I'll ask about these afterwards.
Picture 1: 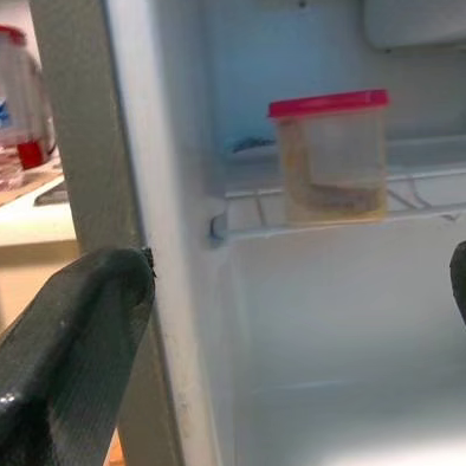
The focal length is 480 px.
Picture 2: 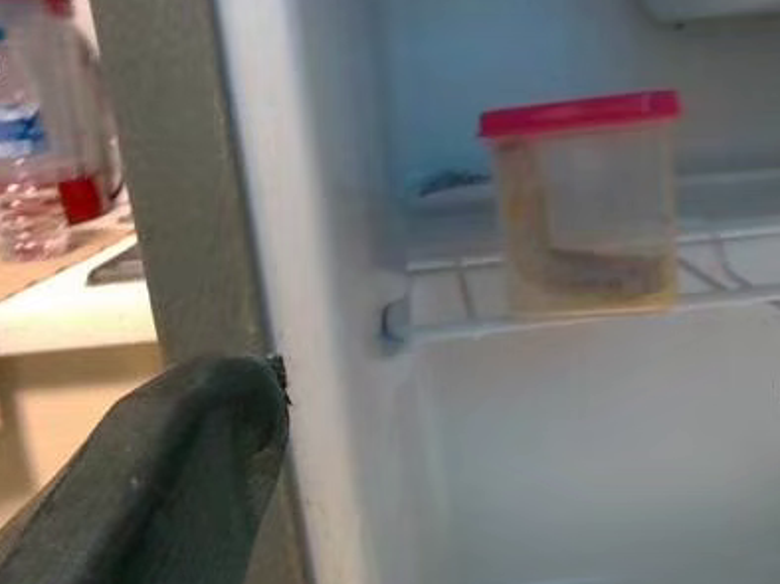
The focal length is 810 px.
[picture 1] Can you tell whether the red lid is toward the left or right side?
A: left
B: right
B
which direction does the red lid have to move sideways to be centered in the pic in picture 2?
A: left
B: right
A
